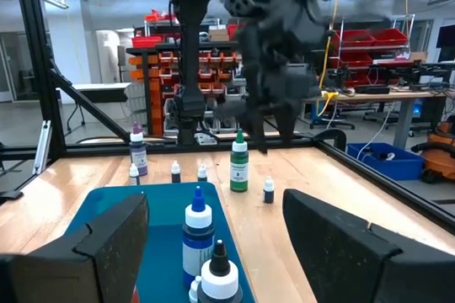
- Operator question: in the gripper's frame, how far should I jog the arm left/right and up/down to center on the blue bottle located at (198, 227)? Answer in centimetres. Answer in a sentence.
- Move 0.3 cm left and 10.7 cm down.
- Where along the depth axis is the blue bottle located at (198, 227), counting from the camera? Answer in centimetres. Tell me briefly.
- Somewhere near 26.7 cm.
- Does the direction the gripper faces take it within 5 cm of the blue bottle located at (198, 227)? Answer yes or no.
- No
